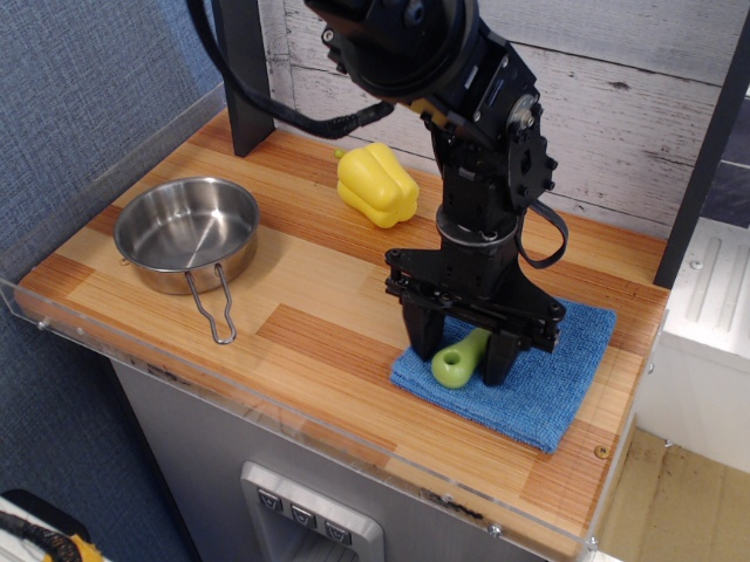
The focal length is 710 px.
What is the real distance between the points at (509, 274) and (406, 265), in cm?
5.6
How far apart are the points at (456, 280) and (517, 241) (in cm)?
4.3
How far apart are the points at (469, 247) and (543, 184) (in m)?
0.046
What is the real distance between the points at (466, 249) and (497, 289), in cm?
4.6
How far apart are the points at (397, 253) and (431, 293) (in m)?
0.030
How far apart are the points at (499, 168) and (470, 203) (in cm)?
2.1
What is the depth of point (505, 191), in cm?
32.8
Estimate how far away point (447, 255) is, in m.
0.362
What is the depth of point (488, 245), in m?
0.337
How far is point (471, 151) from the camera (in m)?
0.331
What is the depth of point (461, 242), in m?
0.339
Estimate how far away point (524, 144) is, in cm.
30.1
